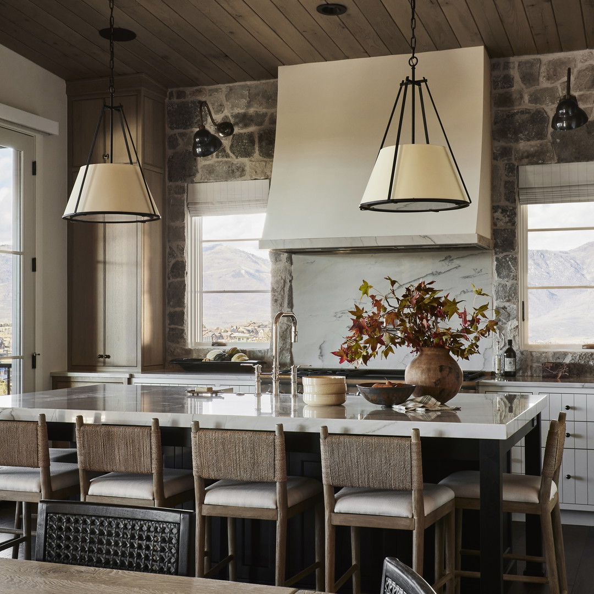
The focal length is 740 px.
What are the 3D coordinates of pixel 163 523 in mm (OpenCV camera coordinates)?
(-302, 512, 1672)

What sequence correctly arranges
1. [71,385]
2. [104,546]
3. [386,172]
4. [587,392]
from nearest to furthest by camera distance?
[104,546]
[386,172]
[587,392]
[71,385]

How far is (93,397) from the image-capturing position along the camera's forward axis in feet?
11.1

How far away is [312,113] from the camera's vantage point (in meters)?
5.18

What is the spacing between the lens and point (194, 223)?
19.5ft

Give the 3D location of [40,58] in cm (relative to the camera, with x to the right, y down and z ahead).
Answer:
(-183, -170, 529)

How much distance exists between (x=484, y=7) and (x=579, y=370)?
7.89 feet

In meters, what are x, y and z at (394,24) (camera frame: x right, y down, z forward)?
(0.60, -1.68, 4.58)

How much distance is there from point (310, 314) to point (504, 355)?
56.8 inches

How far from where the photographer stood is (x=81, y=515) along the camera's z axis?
68.7 inches

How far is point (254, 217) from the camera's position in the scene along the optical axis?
19.1 feet

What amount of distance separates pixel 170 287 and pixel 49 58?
74.6 inches

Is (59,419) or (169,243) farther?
(169,243)

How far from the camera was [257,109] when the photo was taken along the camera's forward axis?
5.74 meters

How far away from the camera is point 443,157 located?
113 inches

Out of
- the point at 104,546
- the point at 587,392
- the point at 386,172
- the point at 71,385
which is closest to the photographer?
the point at 104,546

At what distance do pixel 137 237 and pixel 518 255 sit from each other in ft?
9.05

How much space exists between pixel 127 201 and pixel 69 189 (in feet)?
9.08

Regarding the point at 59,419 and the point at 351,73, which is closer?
the point at 59,419

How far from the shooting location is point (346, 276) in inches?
216

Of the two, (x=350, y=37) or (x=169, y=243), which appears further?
(x=169, y=243)

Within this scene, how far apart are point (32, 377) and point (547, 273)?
373cm

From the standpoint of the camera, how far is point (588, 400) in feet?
14.5
